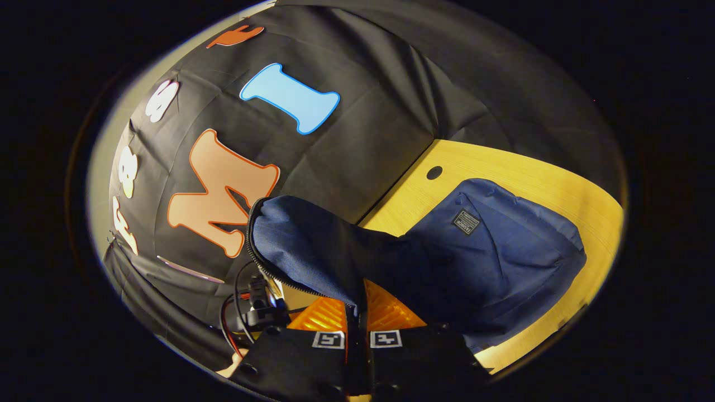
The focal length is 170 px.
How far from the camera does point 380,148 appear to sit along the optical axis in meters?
0.387

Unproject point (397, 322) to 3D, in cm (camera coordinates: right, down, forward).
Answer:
(2.4, 7.2, 7.7)

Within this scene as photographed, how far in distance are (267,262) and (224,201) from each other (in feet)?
1.170

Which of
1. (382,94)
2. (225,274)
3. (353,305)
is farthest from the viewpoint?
(225,274)

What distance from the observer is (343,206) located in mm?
447

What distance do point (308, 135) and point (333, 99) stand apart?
11.4cm

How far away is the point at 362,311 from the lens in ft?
0.302

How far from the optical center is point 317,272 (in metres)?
0.097

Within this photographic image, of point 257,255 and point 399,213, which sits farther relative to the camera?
point 399,213

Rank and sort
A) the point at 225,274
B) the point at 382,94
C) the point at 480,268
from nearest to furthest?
1. the point at 480,268
2. the point at 382,94
3. the point at 225,274

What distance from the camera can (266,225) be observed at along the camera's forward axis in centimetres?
10.4

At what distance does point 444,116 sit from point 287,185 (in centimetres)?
47.7

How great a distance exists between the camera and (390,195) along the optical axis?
1.523 feet

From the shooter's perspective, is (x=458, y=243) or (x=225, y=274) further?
(x=225, y=274)

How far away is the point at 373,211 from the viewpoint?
0.486 metres

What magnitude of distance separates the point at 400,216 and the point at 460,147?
0.886 ft

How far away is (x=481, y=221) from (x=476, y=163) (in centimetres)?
17.8

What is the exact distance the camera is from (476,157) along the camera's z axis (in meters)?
0.289

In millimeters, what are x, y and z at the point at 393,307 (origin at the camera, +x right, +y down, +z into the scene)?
(24, 70, 93)

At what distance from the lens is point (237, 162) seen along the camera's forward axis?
0.943 ft

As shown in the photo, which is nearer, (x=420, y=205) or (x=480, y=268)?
(x=480, y=268)

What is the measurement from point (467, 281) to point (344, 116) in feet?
1.364

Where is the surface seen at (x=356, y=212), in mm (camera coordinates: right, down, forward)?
(-3, -6, 472)
